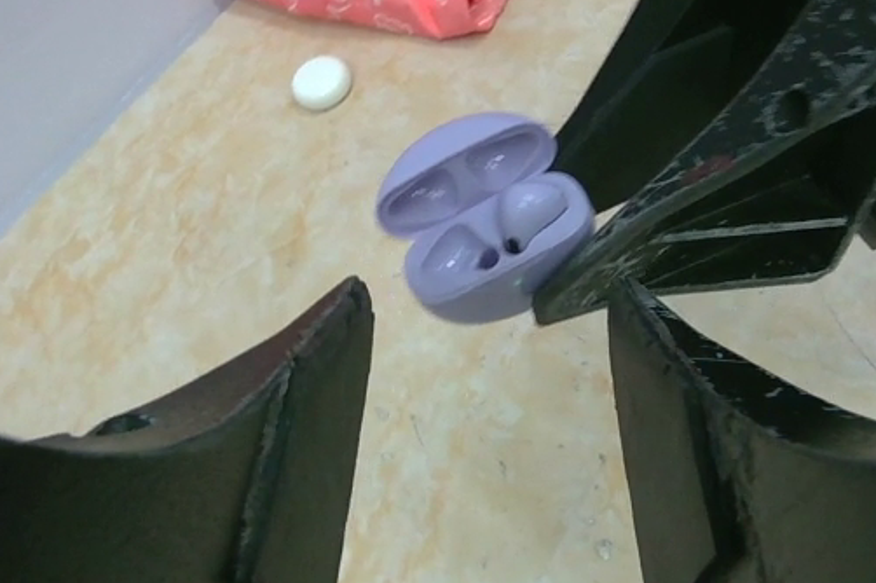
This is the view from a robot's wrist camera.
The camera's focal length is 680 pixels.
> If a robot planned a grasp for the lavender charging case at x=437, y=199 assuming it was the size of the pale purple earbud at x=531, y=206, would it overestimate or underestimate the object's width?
underestimate
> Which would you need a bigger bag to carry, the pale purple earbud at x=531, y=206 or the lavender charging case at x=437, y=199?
the lavender charging case
